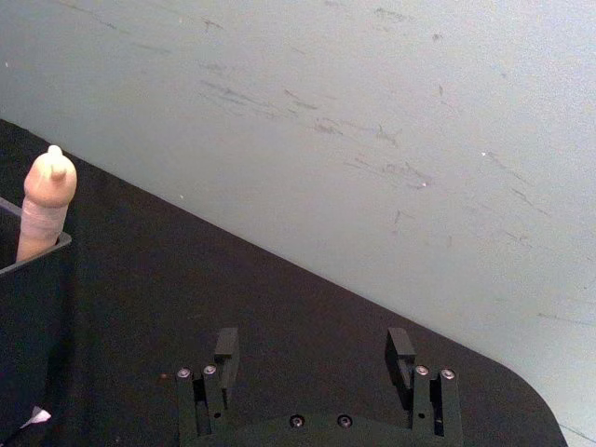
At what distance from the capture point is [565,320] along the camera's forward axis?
39.3cm

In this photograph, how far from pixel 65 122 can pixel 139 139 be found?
0.116 m

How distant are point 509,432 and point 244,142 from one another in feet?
1.301

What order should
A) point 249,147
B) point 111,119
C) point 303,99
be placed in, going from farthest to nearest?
point 111,119 → point 249,147 → point 303,99

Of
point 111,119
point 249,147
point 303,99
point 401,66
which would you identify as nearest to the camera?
point 401,66

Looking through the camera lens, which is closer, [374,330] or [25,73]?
[374,330]

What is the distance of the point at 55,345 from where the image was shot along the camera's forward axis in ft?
0.847

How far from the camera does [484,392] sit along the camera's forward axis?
36.8 cm

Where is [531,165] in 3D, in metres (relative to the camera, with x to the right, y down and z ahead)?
(0.227, -0.056, 0.351)

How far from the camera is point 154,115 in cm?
44.8

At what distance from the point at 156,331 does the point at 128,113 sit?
0.294 meters

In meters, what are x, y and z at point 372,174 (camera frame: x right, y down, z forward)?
(0.083, -0.053, 0.397)

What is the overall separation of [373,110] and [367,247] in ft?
0.504

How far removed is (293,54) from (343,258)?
234mm

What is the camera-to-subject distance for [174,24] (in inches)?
15.79

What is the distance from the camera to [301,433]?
0.096m

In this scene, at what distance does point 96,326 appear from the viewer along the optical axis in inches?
11.16

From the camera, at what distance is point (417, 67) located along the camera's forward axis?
0.349m

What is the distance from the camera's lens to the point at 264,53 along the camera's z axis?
38.5 centimetres

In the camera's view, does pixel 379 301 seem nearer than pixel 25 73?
Yes

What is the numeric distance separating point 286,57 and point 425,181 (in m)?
0.194

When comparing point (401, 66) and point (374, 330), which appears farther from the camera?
point (374, 330)

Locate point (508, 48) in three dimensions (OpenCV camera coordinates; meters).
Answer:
(0.189, -0.156, 0.323)
